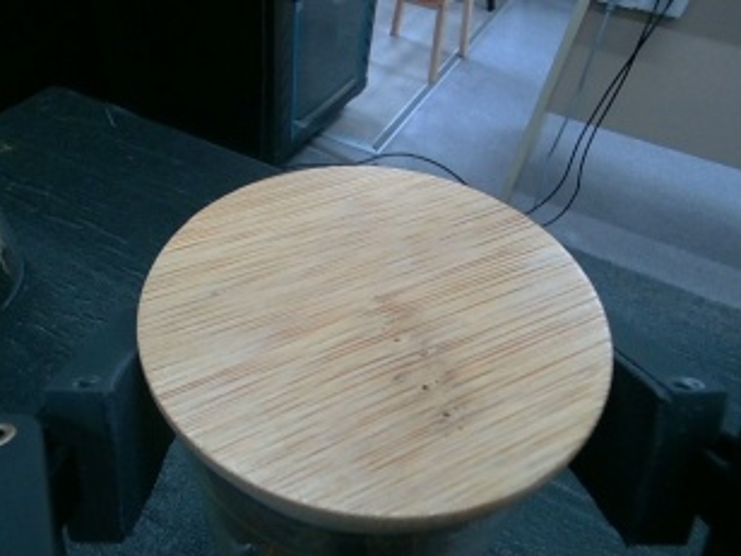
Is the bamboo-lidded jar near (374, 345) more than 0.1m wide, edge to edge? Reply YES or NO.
NO
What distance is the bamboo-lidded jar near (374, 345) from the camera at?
7.1cm
